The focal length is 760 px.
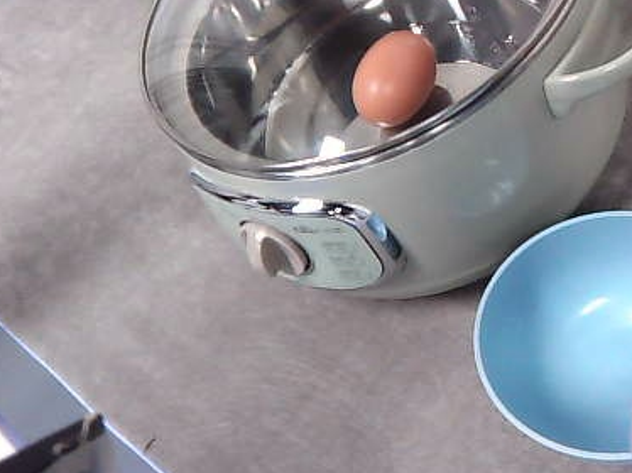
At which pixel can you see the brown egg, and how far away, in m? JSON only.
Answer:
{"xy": [396, 73], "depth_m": 0.421}

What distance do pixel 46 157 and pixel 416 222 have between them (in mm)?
416

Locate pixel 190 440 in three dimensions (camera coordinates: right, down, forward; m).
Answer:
(-0.075, 0.121, 0.453)

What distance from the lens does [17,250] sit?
61.5 centimetres

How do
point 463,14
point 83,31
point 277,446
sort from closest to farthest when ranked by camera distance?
point 277,446
point 463,14
point 83,31

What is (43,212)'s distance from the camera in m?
0.630

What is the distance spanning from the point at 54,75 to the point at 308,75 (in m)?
0.330

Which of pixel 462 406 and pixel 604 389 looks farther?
pixel 462 406

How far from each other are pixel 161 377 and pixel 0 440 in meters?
0.132

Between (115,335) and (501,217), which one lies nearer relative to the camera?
(501,217)

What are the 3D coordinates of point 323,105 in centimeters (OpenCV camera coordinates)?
(0.5, -8.5, 50.1)

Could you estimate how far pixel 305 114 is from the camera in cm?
49.7

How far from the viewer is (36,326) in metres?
0.561

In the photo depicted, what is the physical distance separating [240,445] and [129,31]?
0.432m

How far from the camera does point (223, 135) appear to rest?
1.363 feet

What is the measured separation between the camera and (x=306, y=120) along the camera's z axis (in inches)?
19.53

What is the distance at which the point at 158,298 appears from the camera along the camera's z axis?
527 mm

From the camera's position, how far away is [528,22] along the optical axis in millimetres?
431
